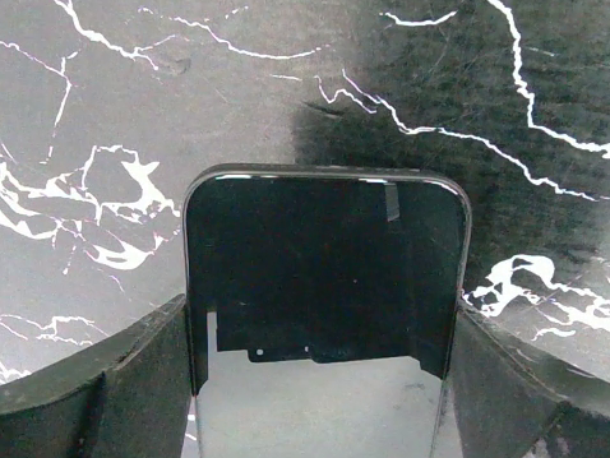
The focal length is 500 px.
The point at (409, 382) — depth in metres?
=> 0.135
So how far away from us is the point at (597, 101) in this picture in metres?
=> 0.108
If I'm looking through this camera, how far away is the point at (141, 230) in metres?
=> 0.183
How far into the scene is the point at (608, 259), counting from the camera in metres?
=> 0.123
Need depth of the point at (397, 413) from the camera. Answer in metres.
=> 0.139
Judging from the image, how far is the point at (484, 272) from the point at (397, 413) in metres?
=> 0.047
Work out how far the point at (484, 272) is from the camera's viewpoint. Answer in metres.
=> 0.138
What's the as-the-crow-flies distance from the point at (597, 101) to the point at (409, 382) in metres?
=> 0.084
